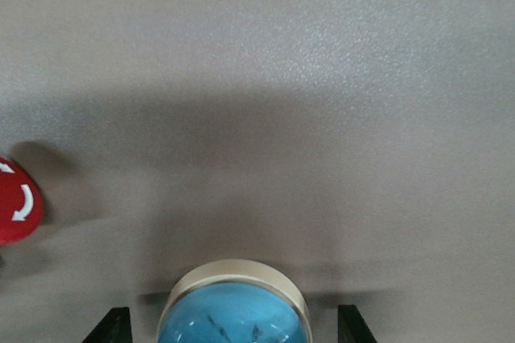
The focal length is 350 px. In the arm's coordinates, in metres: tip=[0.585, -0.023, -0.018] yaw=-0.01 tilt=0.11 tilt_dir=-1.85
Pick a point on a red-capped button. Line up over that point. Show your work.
Red-capped button: pixel (4, 205)
Spot straight below the gripper: (234, 312)
Error right in the image ≈ -0.077 m
Error up in the image ≈ 0.061 m
Image right, in the arm's axes = (cos(yaw), sin(yaw)) = (cos(-0.01), sin(-0.01)) = (1.000, -0.010)
Image up, in the arm's axes = (-sin(yaw), cos(yaw)) = (0.010, 1.000)
Move = error right × image right + error up × image up = -0.077 × (1.000, -0.010) + 0.061 × (0.010, 1.000) = (-0.076, 0.062) m
New position = tip + move = (0.585, -0.023) + (-0.076, 0.062) = (0.509, 0.039) m
Length of the move = √((-0.076)² + 0.062²) = 0.098 m
Lined up before moving (within 0.02 m)? 0.098 ≥ 0.02, so no
